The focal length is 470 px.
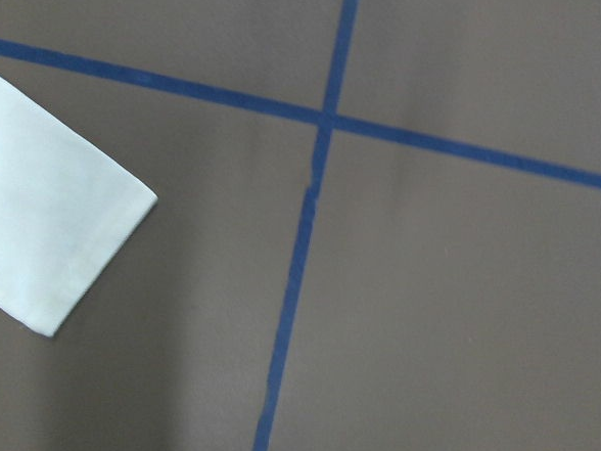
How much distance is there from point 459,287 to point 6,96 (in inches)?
12.72

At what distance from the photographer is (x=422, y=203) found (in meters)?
0.33

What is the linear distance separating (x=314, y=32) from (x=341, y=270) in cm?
15.9

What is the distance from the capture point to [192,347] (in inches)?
12.53

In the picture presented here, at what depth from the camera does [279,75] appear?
309 millimetres

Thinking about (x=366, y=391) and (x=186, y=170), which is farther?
(x=366, y=391)

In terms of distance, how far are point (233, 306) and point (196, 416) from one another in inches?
3.15

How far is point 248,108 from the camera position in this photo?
1.014ft

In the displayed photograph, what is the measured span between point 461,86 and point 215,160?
173 mm

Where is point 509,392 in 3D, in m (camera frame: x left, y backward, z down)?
(-0.151, -0.341, 0.120)

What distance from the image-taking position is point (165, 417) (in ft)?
1.05

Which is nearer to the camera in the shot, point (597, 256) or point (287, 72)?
point (287, 72)

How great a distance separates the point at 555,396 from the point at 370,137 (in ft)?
0.76

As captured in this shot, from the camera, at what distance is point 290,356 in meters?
0.33

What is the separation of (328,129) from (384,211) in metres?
0.07

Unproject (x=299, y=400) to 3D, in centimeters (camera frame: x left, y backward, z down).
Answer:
(0.0, -32.8, 12.1)

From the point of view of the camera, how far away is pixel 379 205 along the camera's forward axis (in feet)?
1.06

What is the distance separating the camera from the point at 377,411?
13.13 inches

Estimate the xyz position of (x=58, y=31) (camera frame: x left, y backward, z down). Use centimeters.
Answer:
(15.2, -29.5, -12.2)

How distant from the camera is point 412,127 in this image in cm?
32.0

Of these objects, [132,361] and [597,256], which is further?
[597,256]
